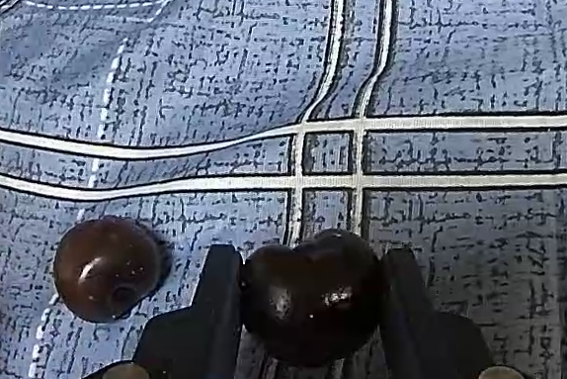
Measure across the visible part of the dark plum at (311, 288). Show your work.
Real span ~ 2.5 cm
Edges: (310, 238), (314, 367)
Span in the image = sqrt((314 - 310)**2 + (367 - 238)**2) = 129 px
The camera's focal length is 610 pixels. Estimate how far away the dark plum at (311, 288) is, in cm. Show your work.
Depth = focal length * real span / span in the image = 610 * 2.5 / 129 = 11.8 cm
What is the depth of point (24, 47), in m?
0.21
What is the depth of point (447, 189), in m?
0.14
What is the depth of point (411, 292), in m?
0.10
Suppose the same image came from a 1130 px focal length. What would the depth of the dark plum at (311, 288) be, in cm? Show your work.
Depth = focal length * real span / span in the image = 1130 * 2.5 / 129 = 21.9 cm
